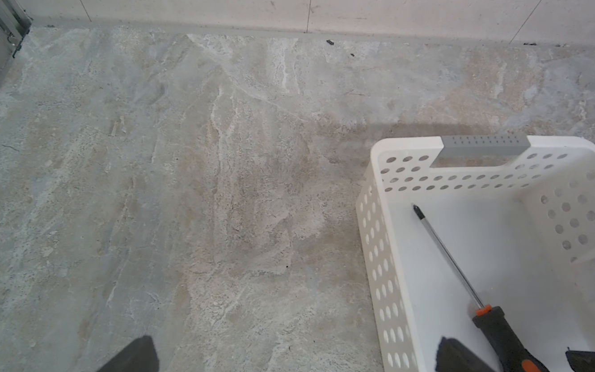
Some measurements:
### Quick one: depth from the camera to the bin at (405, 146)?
approx. 22.8 centimeters

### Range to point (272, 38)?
approx. 39.3 centimeters

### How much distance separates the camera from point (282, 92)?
approx. 35.4 centimeters

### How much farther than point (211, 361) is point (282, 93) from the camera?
approx. 11.5 centimeters

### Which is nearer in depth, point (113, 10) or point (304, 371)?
point (304, 371)

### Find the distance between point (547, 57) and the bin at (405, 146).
approx. 36.6 centimeters

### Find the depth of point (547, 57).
approx. 41.5 centimeters

